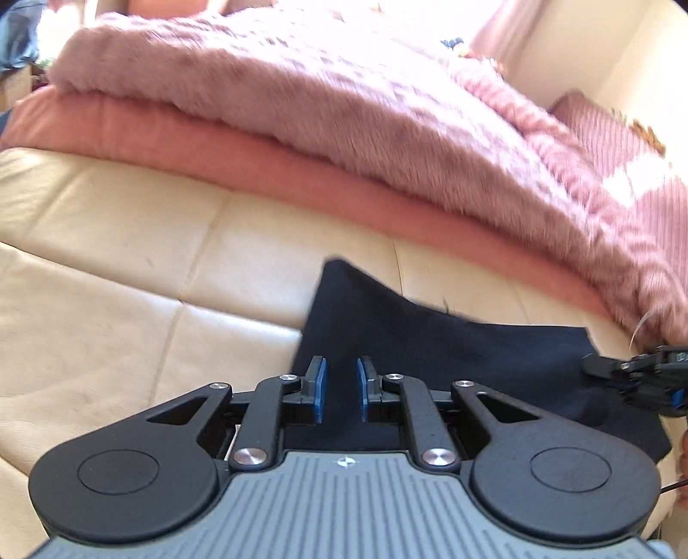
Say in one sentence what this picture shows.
My gripper is facing a black cloth on a cream padded surface, with fluffy pink bedding behind it.
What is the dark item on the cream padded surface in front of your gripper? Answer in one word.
Cloth
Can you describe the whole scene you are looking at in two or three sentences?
A black piece of fabric lies on a cream, leather-like padded surface in front of my black and grey gripper. Behind it are a salmon-coloured layer and a fluffy pink blanket. Another black gripper reaches in from the right, by the edge of the fabric.
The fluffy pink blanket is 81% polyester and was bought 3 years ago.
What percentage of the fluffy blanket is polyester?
81%
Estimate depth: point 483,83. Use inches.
52.1
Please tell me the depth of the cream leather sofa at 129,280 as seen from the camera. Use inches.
8.7
